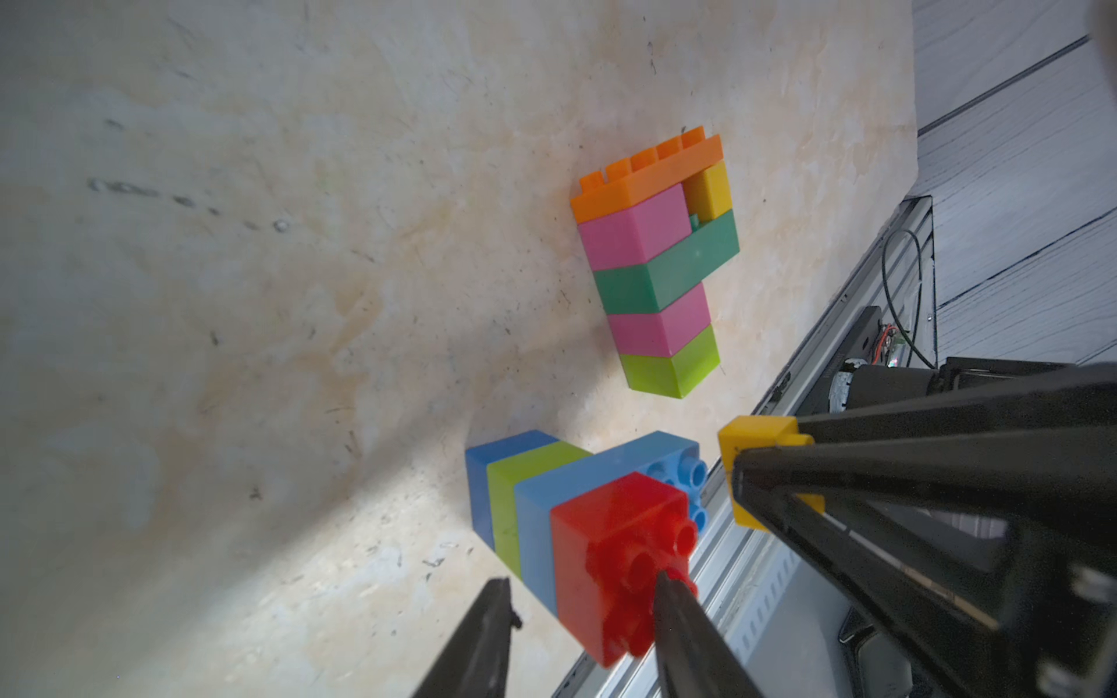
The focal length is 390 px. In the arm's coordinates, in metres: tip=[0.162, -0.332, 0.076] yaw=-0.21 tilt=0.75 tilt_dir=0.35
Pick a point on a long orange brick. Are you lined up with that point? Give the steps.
Long orange brick: pixel (661, 166)
Where the gripper would land if lowered vertically: (572, 591)
Error right in the image ≈ 0.061 m
Error up in the image ≈ 0.114 m
Image right, in the arm's axes = (cos(yaw), sin(yaw)) = (cos(-0.21), sin(-0.21)) = (0.978, -0.208)
Image up, in the arm's axes = (-sin(yaw), cos(yaw)) = (0.208, 0.978)
Move = error right × image right + error up × image up = 0.061 × (0.978, -0.208) + 0.114 × (0.208, 0.978) = (0.083, 0.099) m
Target = tip + move = (0.162, -0.332) + (0.083, 0.099) = (0.245, -0.233) m
Distance to move = √(0.083² + 0.099²) = 0.129 m
Lined up (within 0.02 m)? 0.129 ≥ 0.02, so no
